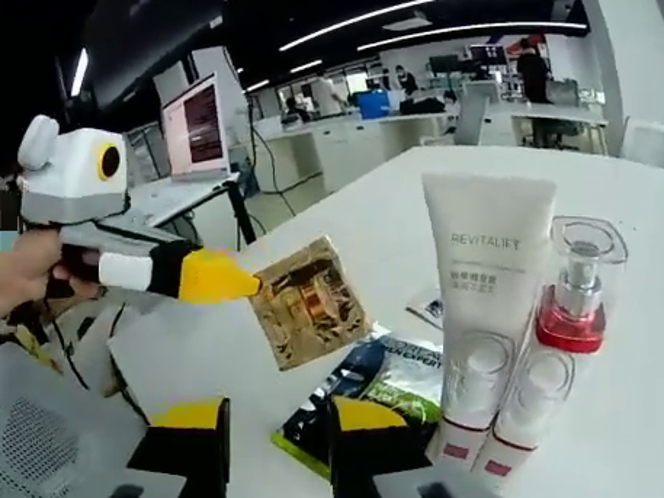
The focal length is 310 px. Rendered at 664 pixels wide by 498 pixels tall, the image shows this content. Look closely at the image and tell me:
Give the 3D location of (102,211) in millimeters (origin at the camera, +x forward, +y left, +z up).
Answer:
(172, 160, 29)

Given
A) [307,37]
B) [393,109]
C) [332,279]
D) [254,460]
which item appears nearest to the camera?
[332,279]

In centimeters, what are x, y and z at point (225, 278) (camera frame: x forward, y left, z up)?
(17.3, 6.2, -1.7)

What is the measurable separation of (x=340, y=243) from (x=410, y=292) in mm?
196

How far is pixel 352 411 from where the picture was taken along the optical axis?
3.39 inches

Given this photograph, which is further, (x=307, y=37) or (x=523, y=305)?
(x=307, y=37)

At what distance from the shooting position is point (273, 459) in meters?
0.201

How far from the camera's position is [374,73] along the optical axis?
516.4cm

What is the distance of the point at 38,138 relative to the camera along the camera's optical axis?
0.117 meters

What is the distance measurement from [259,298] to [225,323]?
232mm

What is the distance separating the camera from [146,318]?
43.5 cm

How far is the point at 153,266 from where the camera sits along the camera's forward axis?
156 mm

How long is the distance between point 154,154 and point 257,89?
222.9 centimetres

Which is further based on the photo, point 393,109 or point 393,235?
point 393,109

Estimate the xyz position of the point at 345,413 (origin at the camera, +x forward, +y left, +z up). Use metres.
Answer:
(0.086, -0.006, -0.050)

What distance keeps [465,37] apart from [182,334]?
619.8 cm

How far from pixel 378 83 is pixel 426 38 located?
1394mm

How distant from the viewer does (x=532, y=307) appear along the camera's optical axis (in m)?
0.118

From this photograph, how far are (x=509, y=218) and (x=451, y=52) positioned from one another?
20.121ft

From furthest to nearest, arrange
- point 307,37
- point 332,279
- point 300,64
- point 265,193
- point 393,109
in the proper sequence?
point 300,64
point 307,37
point 265,193
point 393,109
point 332,279

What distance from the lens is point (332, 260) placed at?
0.182 meters

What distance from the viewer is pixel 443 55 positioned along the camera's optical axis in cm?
447.0

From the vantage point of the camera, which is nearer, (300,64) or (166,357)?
(166,357)
